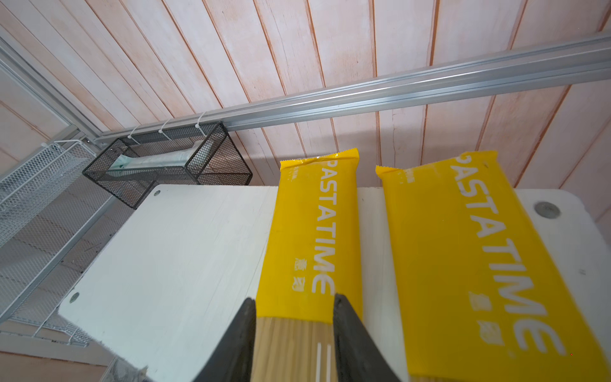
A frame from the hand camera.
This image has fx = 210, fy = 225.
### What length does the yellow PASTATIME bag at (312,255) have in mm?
149 mm.

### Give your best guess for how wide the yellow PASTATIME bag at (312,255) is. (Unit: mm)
78 mm.

